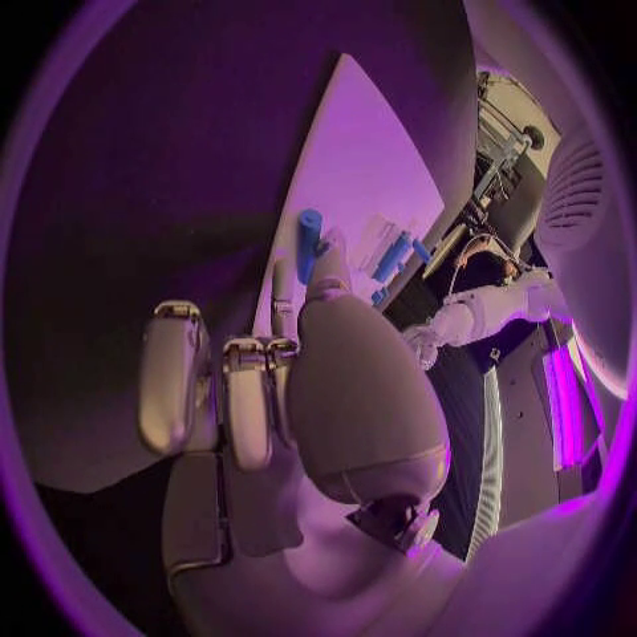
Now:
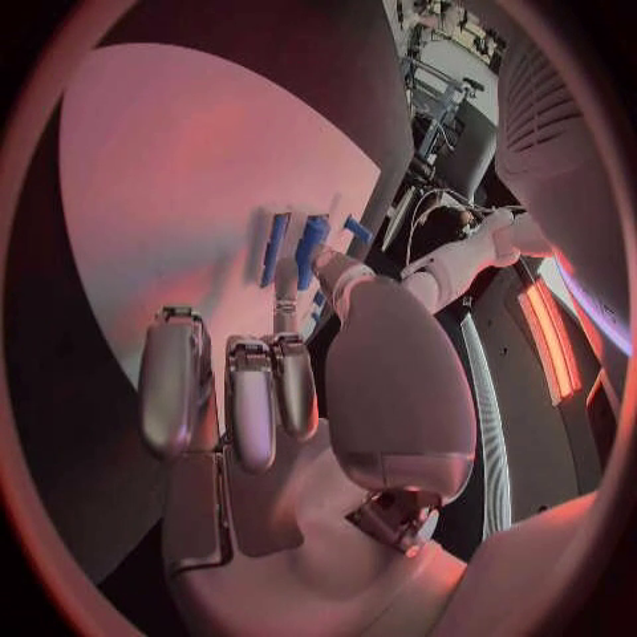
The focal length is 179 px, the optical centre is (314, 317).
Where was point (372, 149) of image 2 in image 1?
[444, 189]
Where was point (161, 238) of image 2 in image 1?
[334, 204]
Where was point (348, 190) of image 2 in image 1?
[421, 217]
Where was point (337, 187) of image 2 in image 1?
[417, 213]
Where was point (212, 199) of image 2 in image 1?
[363, 196]
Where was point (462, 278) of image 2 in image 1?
[495, 320]
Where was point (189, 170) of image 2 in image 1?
[363, 173]
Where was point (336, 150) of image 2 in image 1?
[424, 187]
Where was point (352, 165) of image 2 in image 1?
[429, 199]
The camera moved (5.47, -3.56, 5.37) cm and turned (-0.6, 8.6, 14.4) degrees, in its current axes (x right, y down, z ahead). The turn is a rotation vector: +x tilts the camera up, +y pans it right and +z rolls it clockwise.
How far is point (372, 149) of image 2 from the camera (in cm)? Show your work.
Same point in image 1: (444, 189)
Lens distortion: too large to triangulate
Estimated depth ≈ 19.8 cm
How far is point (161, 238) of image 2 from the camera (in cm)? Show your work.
Same point in image 1: (334, 204)
Lens distortion: too large to triangulate
Estimated depth ≈ 6.5 cm
